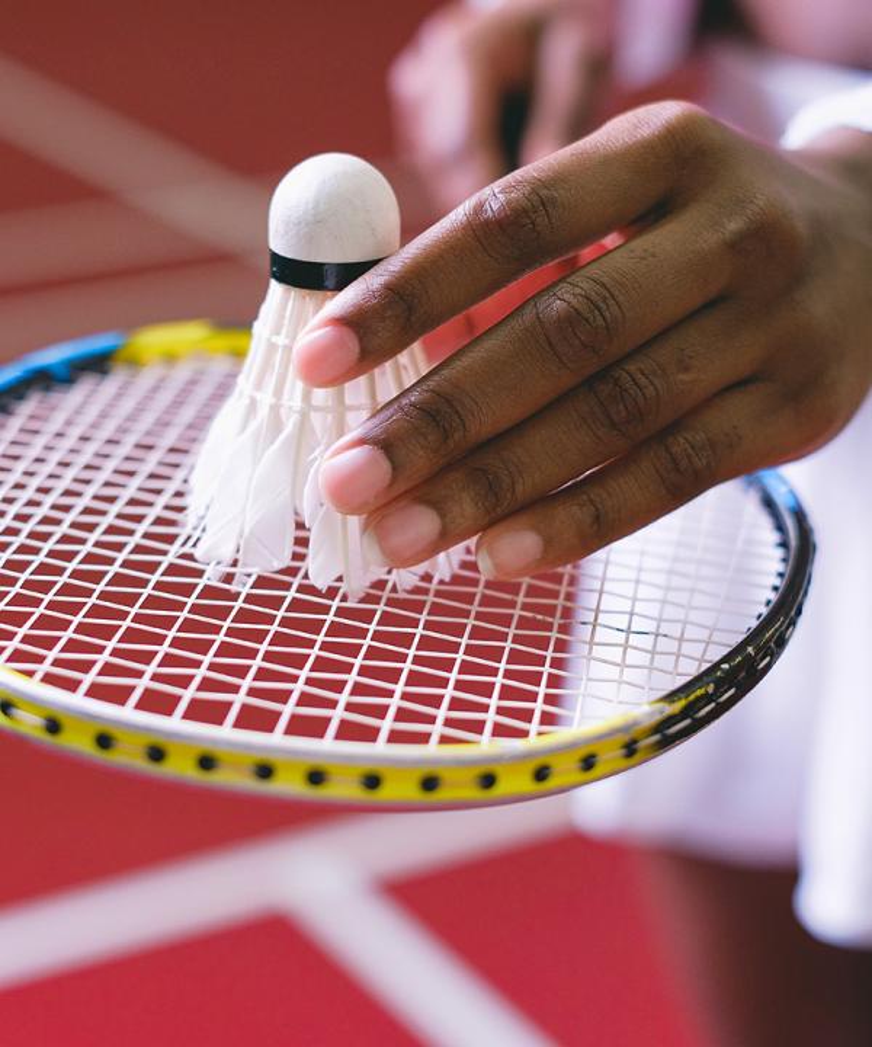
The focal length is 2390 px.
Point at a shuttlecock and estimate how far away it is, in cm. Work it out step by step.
Location: (289, 410)
Opposite edges: (272, 567), (342, 153)
Size in pixels = sqrt((342 - 272)**2 + (567 - 153)**2) = 420 px
Physical size ~ 8.8 cm
Depth = focal length * physical size / size in pixels = 2390 * 8.8 / 420 = 50.1 cm
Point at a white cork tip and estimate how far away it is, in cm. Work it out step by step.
Location: (334, 211)
Opposite edges: (269, 211), (398, 211)
Size in pixels = 398 - 269 = 129 px
Physical size ~ 2.5 cm
Depth = focal length * physical size / size in pixels = 2390 * 2.5 / 129 = 46.3 cm
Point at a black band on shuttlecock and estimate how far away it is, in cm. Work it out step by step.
Location: (317, 272)
Opposite edges: (269, 271), (381, 261)
Size in pixels = sqrt((381 - 269)**2 + (271 - 261)**2) = 112 px
Physical size ~ 2.2 cm
Depth = focal length * physical size / size in pixels = 2390 * 2.2 / 112 = 46.9 cm
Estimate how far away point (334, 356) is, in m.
0.441
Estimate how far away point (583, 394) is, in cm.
45.4
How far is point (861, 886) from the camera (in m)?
0.646
